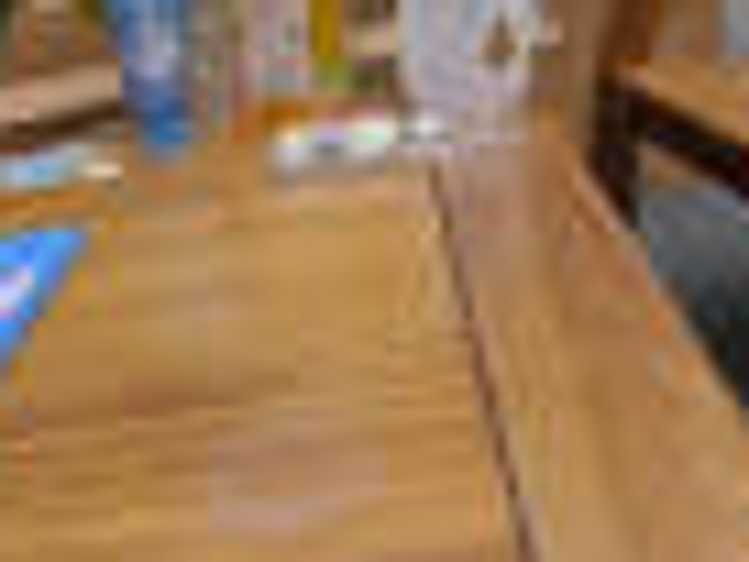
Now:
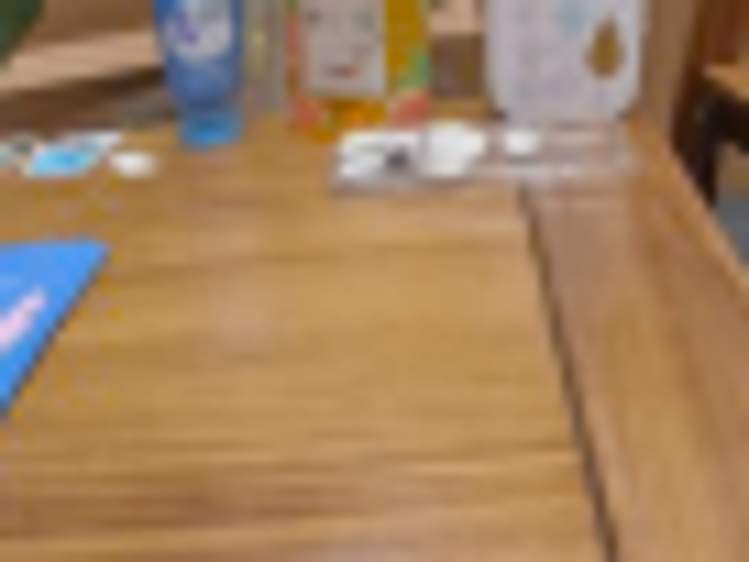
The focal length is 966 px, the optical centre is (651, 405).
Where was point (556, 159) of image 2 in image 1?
[458, 138]
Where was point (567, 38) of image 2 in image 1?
[466, 38]
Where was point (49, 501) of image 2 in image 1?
[53, 410]
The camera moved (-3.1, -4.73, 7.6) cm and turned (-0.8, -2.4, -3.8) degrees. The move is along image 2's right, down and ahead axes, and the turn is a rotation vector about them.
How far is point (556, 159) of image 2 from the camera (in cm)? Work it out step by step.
Same point in image 1: (458, 138)
Lens distortion: too large to triangulate
Estimated depth ≈ 47.1 cm
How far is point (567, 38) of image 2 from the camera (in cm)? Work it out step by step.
Same point in image 1: (466, 38)
Lens distortion: too large to triangulate
Estimated depth ≈ 49.5 cm
